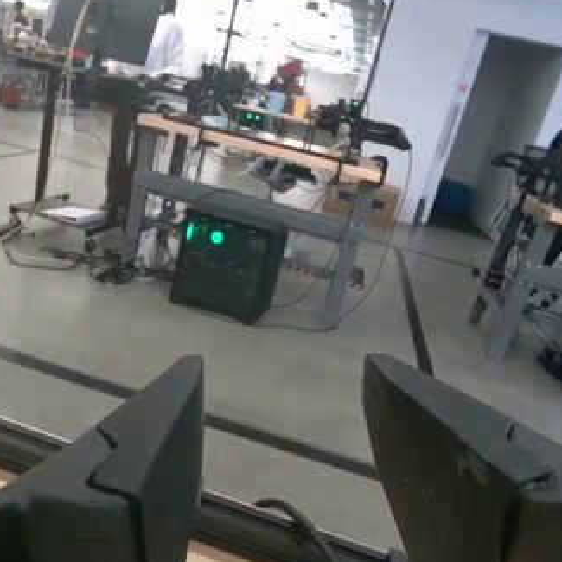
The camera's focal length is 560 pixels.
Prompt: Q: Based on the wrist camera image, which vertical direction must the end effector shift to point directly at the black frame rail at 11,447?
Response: Down

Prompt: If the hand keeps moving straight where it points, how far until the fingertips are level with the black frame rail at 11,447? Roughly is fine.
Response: 8 in

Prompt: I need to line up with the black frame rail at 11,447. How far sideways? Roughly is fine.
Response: Left 6 in

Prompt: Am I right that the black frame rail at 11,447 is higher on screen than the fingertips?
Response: No

